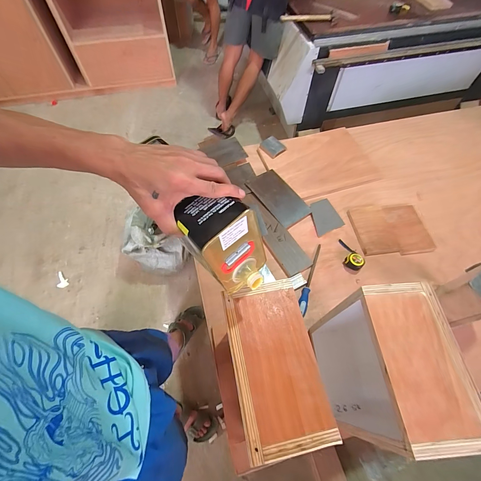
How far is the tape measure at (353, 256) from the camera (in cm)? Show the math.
Edges: (338, 241), (365, 262)
Real span ≈ 13.0 cm
Apparent span = √((365 − 338)² + (262 − 241)²) = 34 px
Focal length ≈ 260 px
Depth = focal length × real span ÷ apparent span = 260 × 13.0 ÷ 34 = 99.4 cm
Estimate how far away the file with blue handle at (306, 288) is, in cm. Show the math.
Edges: (318, 245), (302, 316)
Real span ≈ 26.7 cm
Apparent span = √((318 − 302)² + (316 − 245)²) = 73 px
Depth = focal length × real span ÷ apparent span = 260 × 26.7 ÷ 73 = 95.1 cm
